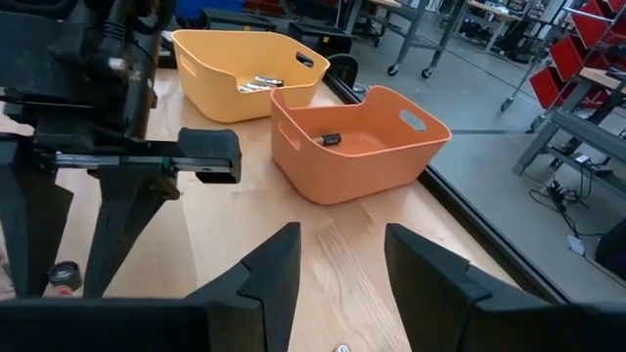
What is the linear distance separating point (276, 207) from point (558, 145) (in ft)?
9.95

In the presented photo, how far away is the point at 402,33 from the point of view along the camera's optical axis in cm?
344.2

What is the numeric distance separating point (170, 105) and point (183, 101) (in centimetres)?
2.3

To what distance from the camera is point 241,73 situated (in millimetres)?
536

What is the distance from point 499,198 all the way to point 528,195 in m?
0.31

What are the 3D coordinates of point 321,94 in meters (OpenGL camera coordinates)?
(0.011, 0.152, -0.581)

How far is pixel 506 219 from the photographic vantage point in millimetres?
1970

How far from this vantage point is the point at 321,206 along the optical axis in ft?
1.14

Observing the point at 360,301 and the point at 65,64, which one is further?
the point at 360,301

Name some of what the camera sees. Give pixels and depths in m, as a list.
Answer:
- yellow bin [245, 72]: 0.540 m
- orange bin [357, 142]: 0.470 m

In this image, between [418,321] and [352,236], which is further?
[352,236]

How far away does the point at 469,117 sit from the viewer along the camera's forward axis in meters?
3.19

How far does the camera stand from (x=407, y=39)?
3.34 m

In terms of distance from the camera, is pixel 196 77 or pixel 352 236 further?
pixel 196 77

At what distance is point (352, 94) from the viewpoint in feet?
1.86

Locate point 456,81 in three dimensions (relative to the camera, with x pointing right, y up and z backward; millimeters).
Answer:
(1806, 1236, -4063)

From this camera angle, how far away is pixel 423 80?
12.383 feet

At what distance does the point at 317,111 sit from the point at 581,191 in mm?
2932
